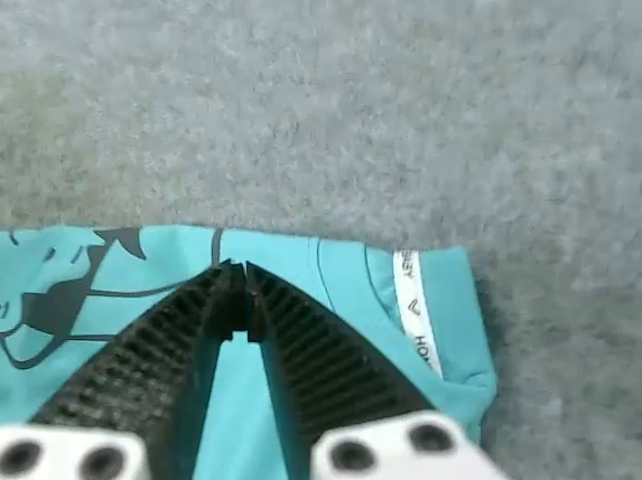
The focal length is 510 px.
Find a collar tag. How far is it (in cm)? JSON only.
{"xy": [415, 306], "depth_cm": 20.8}
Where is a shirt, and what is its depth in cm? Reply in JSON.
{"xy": [356, 292], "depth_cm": 21.4}
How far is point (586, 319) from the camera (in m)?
0.194
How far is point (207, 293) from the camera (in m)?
0.119
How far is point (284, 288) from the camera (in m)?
0.124
